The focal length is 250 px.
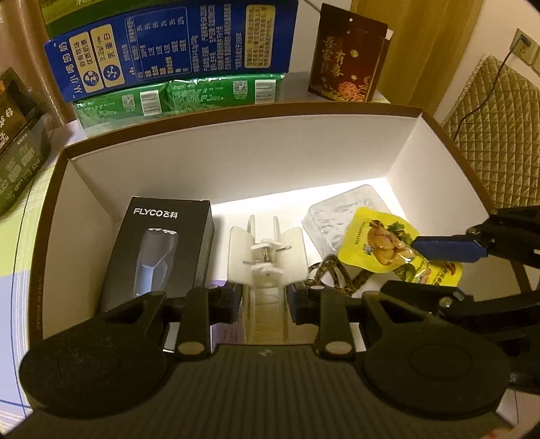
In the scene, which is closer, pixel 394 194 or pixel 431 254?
pixel 431 254

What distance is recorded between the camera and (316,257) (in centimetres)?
24.5

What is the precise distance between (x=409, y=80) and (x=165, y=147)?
27.33 inches

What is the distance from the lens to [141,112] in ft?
0.843

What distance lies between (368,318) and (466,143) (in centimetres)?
81.8

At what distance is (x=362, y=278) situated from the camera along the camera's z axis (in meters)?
0.220

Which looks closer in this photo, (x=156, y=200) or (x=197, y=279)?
(x=197, y=279)

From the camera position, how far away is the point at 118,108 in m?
0.245

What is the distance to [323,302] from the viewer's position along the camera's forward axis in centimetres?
8.9

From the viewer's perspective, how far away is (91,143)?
15.9 cm

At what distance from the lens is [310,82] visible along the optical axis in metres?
0.391

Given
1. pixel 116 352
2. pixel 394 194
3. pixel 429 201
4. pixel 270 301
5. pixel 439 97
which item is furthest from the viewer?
pixel 439 97

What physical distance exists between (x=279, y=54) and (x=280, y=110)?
101 mm

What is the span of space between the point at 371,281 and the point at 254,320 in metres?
0.154

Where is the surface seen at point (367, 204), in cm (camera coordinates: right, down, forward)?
(10.8, -1.1, 25.1)

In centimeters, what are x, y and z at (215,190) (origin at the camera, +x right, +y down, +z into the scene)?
(-5.0, -2.4, 24.8)

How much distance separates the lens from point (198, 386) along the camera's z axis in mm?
46

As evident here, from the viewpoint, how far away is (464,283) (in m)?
0.180

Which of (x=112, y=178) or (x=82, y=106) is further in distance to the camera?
(x=82, y=106)

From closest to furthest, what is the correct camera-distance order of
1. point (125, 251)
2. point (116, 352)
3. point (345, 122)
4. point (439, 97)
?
1. point (116, 352)
2. point (125, 251)
3. point (345, 122)
4. point (439, 97)

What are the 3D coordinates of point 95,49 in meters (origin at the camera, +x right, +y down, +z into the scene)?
(-0.181, -0.176, 0.176)

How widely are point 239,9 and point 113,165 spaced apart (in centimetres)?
18.7

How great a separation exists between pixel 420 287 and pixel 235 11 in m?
0.273
